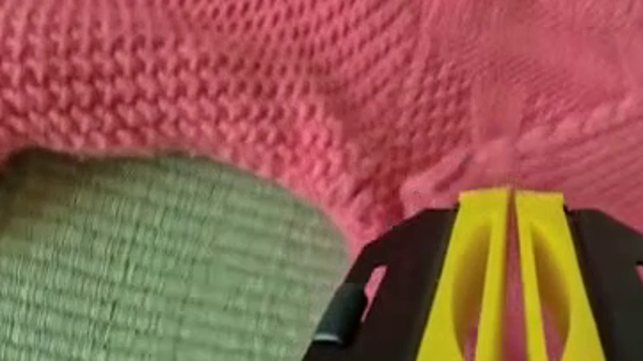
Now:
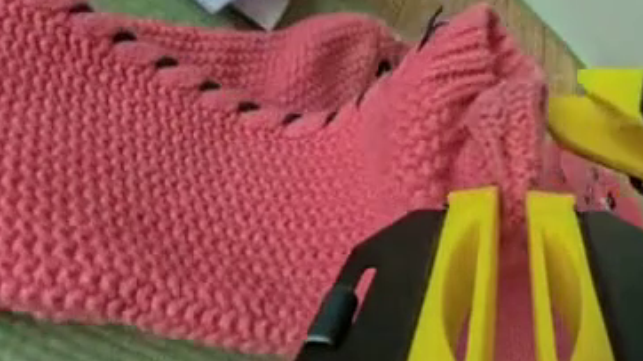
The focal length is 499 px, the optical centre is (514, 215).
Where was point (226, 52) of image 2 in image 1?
out of view
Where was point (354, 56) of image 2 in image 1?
out of view
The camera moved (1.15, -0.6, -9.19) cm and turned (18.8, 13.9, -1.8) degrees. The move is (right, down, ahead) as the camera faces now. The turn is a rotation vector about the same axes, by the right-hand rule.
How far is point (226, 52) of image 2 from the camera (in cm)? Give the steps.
In image 1: out of view, so can't triangulate
Depth by eye ≈ 24.6 cm
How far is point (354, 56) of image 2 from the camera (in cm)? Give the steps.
In image 1: out of view, so can't triangulate
Depth by eye ≈ 32.3 cm
